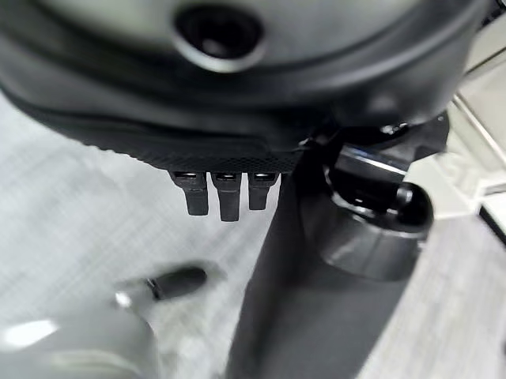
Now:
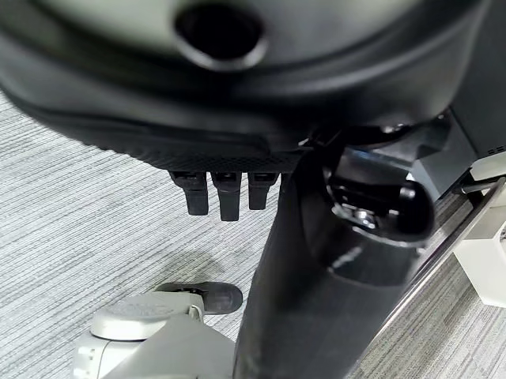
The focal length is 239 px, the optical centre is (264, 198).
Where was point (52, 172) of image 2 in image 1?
out of view
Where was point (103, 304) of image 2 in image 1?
[63, 324]
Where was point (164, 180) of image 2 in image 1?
[90, 182]
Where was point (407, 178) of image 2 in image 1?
on the gripper
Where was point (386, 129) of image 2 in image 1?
on the gripper
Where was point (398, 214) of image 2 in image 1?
on the gripper
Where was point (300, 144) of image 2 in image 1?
on the gripper
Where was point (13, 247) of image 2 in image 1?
out of view
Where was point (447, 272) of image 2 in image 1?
hidden
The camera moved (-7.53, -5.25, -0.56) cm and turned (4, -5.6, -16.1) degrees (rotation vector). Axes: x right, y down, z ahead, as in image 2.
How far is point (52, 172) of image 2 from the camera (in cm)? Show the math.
Same point in image 1: out of view, so can't triangulate
Depth ≈ 53.1 cm
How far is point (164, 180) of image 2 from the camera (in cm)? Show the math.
Same point in image 1: (90, 182)
Lens distortion: small
With the camera's turn undone = (90, 182) rotated by (-4, 5.6, 16.1) degrees = (132, 158)
Disparity in x = 132 - 164 = -32 px
Pixels from centre = 132 - 264 = -132 px
Depth = (focal length * move right - pixels from centre * move ahead) / disparity = (239 * (-7.53) - (-132) * (-0.56)) / (-32) = (-1799.67 - 73.92) / (-32) = -1873.59 / (-32) = 58.5 cm
